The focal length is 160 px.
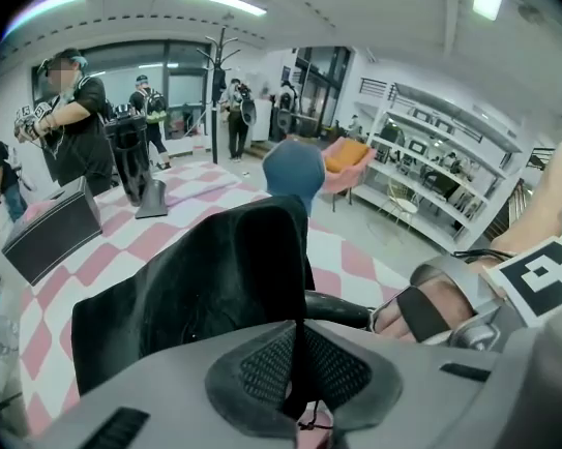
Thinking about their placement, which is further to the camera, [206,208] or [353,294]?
[206,208]

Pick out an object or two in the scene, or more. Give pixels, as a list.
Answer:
- bag [208,287]
- rounded black tube [333,309]

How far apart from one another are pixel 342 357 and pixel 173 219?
0.33 metres

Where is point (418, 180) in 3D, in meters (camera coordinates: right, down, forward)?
(2.263, -0.809, 2.035)

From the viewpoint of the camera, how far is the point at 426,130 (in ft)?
4.60

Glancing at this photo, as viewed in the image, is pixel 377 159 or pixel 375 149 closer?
pixel 375 149

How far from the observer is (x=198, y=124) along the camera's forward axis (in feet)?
10.19

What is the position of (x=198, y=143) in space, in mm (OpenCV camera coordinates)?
(-1829, -1802, 3146)

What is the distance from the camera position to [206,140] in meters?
3.22

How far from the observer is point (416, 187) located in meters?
1.72

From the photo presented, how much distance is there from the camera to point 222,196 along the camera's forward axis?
1.208 ft

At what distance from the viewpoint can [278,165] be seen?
1041 mm

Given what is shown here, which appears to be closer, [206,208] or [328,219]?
[206,208]

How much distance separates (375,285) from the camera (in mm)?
213

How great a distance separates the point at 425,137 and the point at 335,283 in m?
2.61

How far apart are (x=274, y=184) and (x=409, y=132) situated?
208.9 cm

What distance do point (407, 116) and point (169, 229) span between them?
2559 millimetres

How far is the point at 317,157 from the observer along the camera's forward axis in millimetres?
1009
